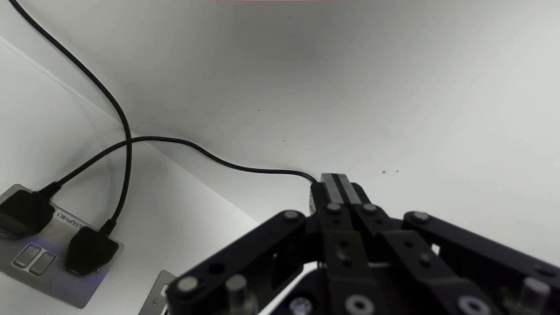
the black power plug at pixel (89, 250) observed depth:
34.9 centimetres
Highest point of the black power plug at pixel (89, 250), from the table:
21.2 centimetres
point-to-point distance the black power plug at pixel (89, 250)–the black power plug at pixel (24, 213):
7.7 centimetres
